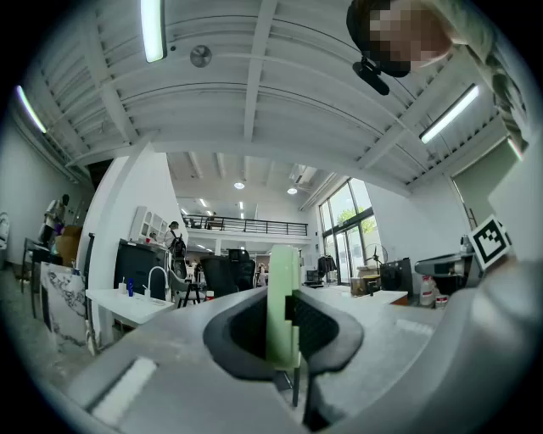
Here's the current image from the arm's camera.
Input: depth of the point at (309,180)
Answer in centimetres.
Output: 627.3cm
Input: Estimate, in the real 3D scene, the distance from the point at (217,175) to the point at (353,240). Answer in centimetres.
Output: 770.8cm
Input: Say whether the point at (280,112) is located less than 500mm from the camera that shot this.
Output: no
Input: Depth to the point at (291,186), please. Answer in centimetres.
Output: 758.0cm
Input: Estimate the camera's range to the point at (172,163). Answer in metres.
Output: 5.368m
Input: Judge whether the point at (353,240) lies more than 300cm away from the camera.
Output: yes
